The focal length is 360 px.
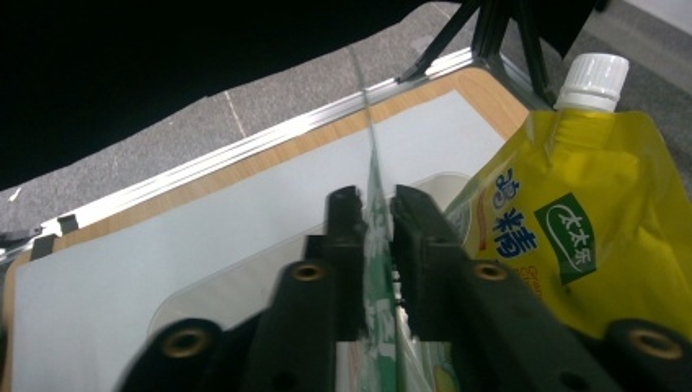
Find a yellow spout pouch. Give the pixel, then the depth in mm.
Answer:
(563, 237), 140 mm

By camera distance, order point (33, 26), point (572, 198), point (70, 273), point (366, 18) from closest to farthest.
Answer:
point (572, 198) < point (70, 273) < point (33, 26) < point (366, 18)

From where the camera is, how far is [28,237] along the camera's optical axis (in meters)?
1.122

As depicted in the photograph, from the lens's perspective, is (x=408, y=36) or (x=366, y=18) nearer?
(x=366, y=18)

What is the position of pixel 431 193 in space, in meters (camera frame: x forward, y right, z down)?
(0.258, 0.063, -0.001)

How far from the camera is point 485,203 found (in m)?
0.195

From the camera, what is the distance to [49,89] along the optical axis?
3.039 feet

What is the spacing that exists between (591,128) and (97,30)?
109.5cm

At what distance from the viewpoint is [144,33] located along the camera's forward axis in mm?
935

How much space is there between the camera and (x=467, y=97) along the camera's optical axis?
0.428 metres

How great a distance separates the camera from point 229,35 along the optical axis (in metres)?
1.064

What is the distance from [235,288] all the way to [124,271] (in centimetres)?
16.5

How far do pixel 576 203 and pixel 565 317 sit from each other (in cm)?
4.4

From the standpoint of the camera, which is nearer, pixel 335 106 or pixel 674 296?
pixel 674 296

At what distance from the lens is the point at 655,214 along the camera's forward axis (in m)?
0.107

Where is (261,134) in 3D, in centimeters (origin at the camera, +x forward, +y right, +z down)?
(126.9, -29.8, -21.7)

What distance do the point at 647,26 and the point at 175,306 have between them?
1811 mm

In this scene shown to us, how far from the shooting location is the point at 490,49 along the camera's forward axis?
1.353 m
